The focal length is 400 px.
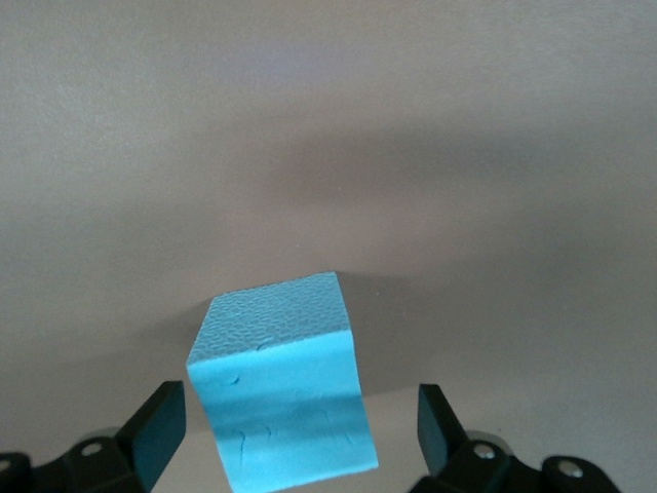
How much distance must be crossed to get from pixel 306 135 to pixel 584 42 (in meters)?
0.128

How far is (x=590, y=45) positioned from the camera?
0.173 m

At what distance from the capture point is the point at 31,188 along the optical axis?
17.0 centimetres

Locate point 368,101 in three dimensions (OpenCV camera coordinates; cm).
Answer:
(1.6, -6.4, 17.2)

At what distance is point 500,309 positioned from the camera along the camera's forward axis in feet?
0.682

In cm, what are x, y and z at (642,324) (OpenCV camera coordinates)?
(17.3, 4.2, 21.9)

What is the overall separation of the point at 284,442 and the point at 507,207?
14.5 centimetres

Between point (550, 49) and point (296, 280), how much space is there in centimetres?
15.4

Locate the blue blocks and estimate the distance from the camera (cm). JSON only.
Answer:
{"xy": [279, 395], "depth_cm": 14.2}

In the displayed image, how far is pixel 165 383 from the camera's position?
0.144 meters

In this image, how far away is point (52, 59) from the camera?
157mm

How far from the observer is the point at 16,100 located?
0.160m

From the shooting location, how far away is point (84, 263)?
0.597 ft

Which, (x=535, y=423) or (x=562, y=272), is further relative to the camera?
(x=535, y=423)

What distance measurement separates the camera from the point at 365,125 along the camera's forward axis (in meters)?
0.175

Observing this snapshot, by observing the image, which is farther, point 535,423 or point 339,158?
point 535,423

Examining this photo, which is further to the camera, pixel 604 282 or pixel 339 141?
pixel 604 282
